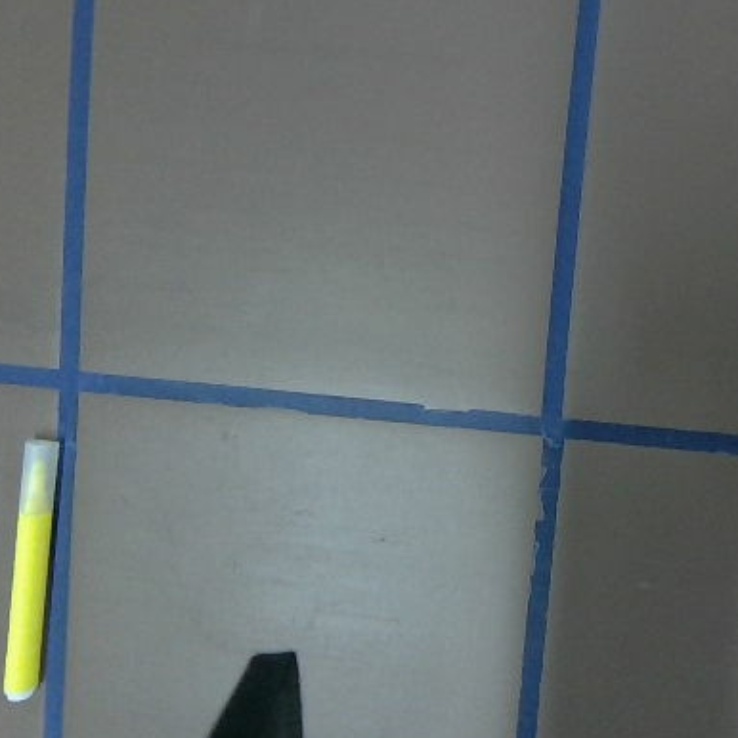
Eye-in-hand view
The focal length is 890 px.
Operator: What distance is the yellow pen from the robot's fingertips? Reply in plain English.
Robot: The gap is 368 mm.
